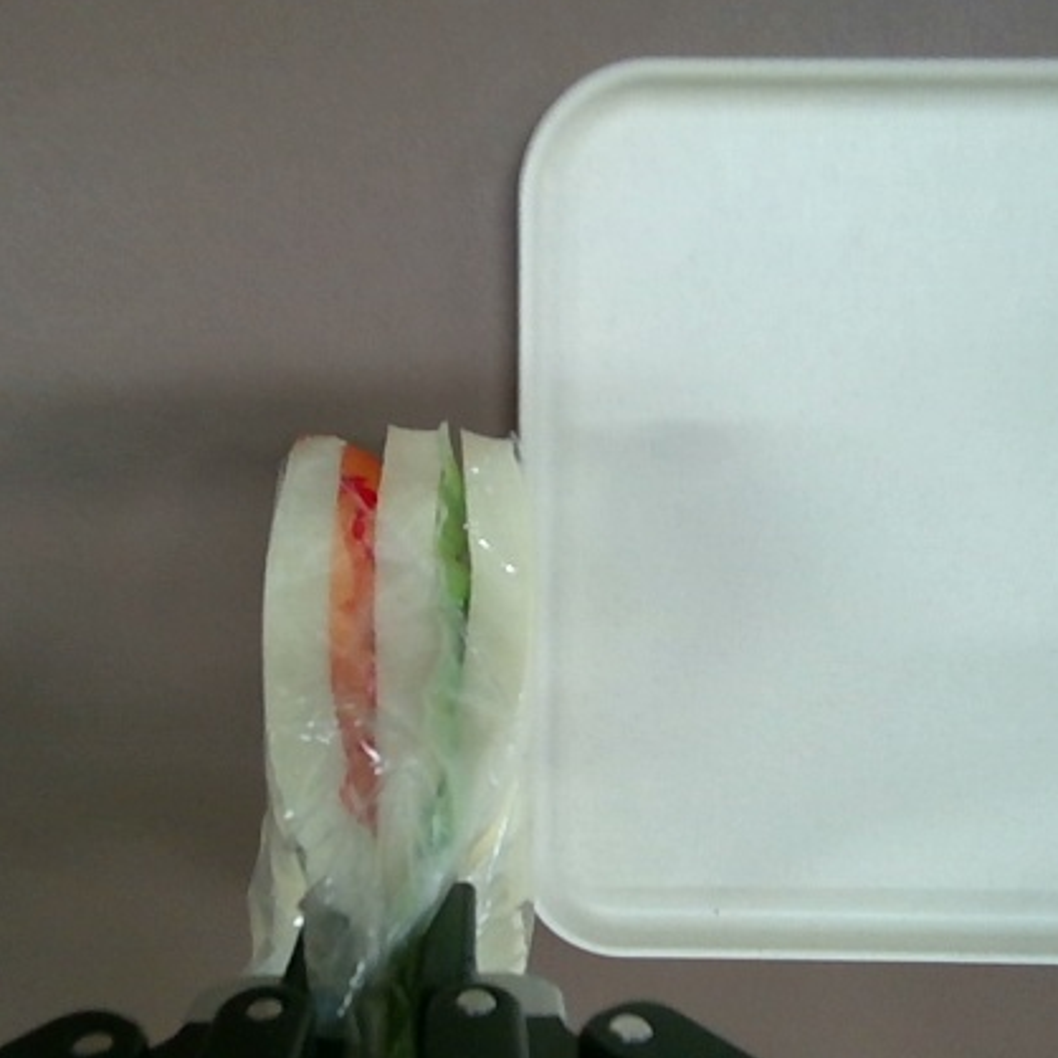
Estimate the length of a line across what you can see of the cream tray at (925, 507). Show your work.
Physical span ≈ 27.7 cm
Edge pixels: (923, 64), (923, 960)
Span in pixels = 960 - 64 = 896 px
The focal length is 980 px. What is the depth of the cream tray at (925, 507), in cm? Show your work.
Depth = focal length · physical span / span in pixels = 980 · 27.7 / 896 = 30.3 cm
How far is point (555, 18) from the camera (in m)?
0.263
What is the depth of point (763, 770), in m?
0.312
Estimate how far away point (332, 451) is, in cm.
18.5
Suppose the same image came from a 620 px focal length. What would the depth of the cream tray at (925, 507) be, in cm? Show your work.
Depth = focal length · physical span / span in pixels = 620 · 27.7 / 896 = 19.2 cm
